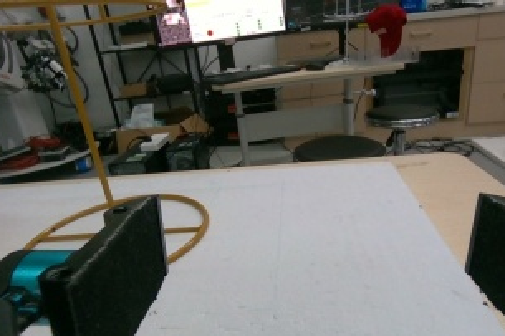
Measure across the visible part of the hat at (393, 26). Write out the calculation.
Real size ≈ 11.7 cm
Opposite edges: (377, 34), (405, 21)
Apparent size = √((405 - 377)² + (34 - 21)²) = 31 px
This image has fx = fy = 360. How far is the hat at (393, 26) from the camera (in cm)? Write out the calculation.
Depth = focal length · real size / apparent size = 360 · 11.7 / 31 = 135.9 cm
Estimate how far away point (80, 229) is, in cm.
33.9
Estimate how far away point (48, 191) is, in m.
0.452
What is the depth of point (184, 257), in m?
0.277
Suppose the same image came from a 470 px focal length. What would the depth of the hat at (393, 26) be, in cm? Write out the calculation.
Depth = focal length · real size / apparent size = 470 · 11.7 / 31 = 177.4 cm
